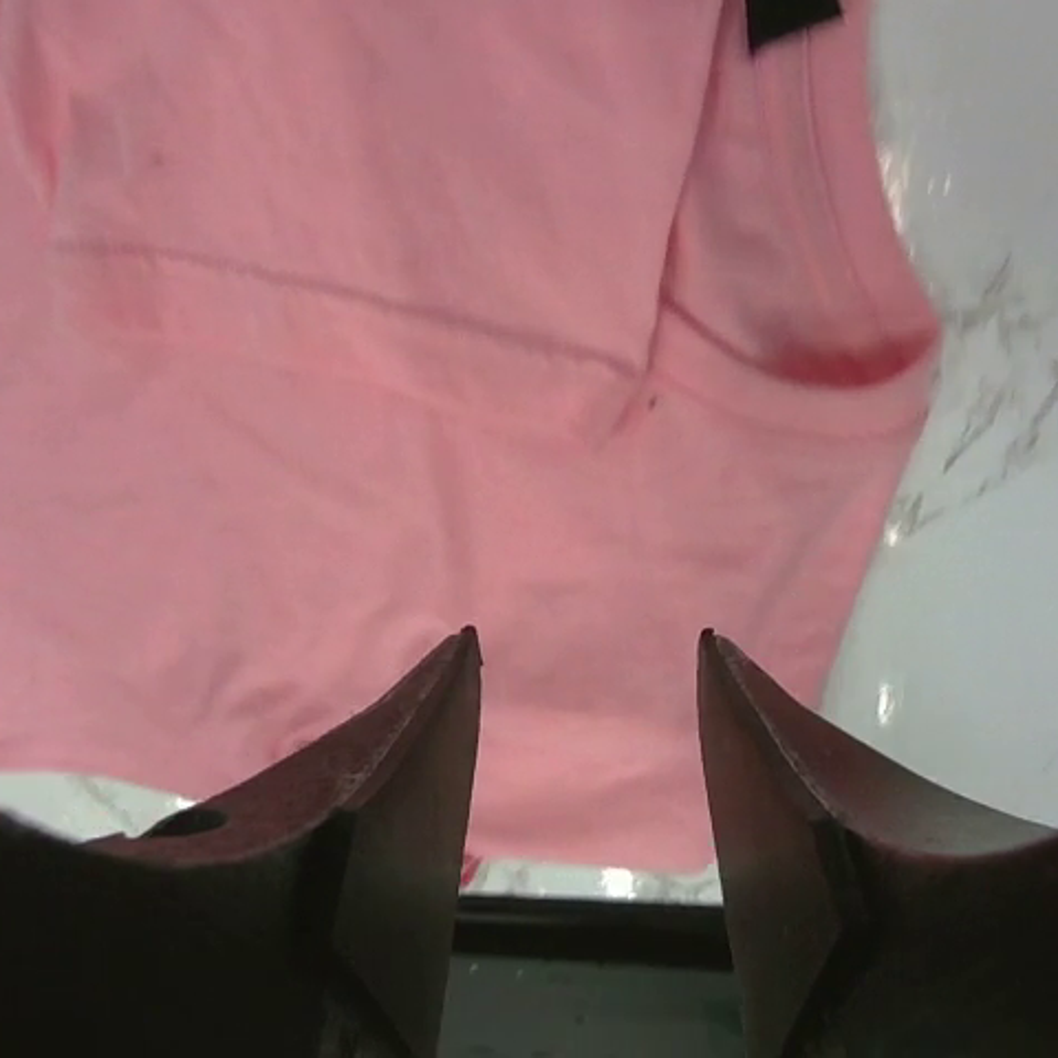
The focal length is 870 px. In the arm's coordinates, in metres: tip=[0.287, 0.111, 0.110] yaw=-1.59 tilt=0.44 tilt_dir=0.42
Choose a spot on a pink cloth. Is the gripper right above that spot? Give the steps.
Pink cloth: pixel (340, 331)
Spot straight below the gripper: (659, 445)
Gap right in the picture: about -0.086 m
Gap up in the picture: about 0.029 m
Picture right, in the arm's axes = (cos(yaw), sin(yaw)) = (cos(-1.59), sin(-1.59)) = (-0.019, -1.000)
Picture up, in the arm's axes = (-sin(yaw), cos(yaw)) = (1.000, -0.019)
Move = gap right * picture right + gap up * picture up = -0.086 * (-0.019, -1.000) + 0.029 * (1.000, -0.019) = (0.031, 0.085) m
New position = tip + move = (0.287, 0.111) + (0.031, 0.085) = (0.318, 0.196) m
Length of the move = sqrt(0.031^2 + 0.085^2) = 0.090 m
Lined up (within 0.02 m)? 0.090 >= 0.02, so no
